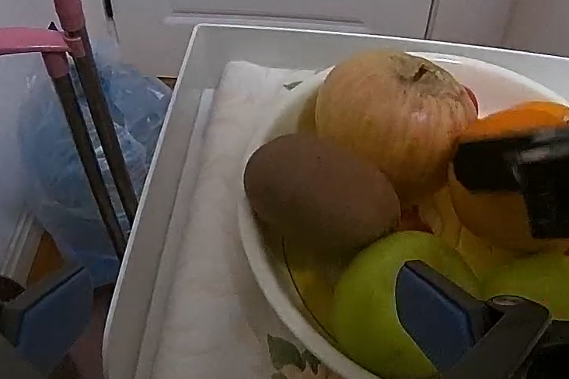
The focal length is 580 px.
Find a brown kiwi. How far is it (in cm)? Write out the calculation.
Location: (319, 193)
Edges: (251, 156), (387, 233)
Apparent size = sqrt((387 - 251)^2 + (233 - 156)^2) = 156 px
Physical size: about 6.0 cm
Distance = focal length * physical size / apparent size = 580 * 6.0 / 156 = 22.3 cm
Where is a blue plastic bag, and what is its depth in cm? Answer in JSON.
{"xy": [59, 197], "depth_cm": 88.1}
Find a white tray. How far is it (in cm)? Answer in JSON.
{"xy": [133, 330], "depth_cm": 20.7}
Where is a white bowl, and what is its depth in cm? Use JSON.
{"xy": [500, 88], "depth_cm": 29.7}
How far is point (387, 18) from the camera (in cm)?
130.3
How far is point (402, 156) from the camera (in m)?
0.228
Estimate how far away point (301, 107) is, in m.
0.280
